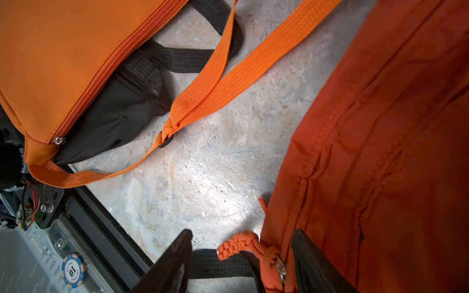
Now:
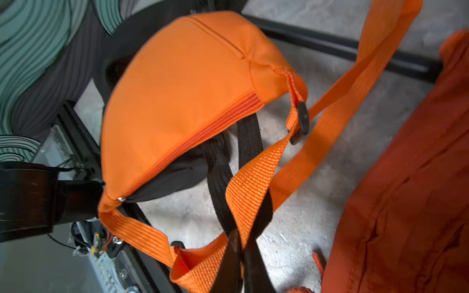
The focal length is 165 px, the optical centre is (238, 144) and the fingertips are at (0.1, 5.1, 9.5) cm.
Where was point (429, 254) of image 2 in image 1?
[368, 183]
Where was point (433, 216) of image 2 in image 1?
[377, 143]
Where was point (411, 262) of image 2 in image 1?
[350, 194]
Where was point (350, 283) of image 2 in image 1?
[288, 217]
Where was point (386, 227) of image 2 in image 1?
[329, 160]
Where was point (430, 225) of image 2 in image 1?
[372, 154]
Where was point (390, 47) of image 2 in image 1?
out of view
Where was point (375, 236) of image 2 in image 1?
[318, 169]
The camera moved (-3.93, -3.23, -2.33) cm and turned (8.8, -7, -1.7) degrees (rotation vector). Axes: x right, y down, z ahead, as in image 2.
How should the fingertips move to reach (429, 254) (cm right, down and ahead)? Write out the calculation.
Match in image 1: (368, 183)
Lens distortion: small, but non-square pixels can throw off triangulation
Depth by eye ~ 13.0 cm
Right of the camera ~ 15.1 cm
Down from the camera ~ 8.1 cm
From the fingertips = (right, down, depth) - fingertips = (15.1, 8.1, 13.0) - (0.1, 5.1, 9.5) = (15.0, 3.0, 3.5) cm
Would closing now pinch that exact spot? no
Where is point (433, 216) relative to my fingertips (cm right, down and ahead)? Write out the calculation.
Match in image 1: (377, 143)
Lens distortion: small, but non-square pixels can throw off triangulation
Depth by eye ~ 13.1 cm
Right of the camera ~ 15.6 cm
Down from the camera ~ 5.4 cm
From the fingertips = (right, down, depth) - fingertips = (15.6, 5.4, 13.1) - (0.1, 5.1, 9.5) = (15.5, 0.3, 3.6) cm
Would closing now pinch that exact spot? no
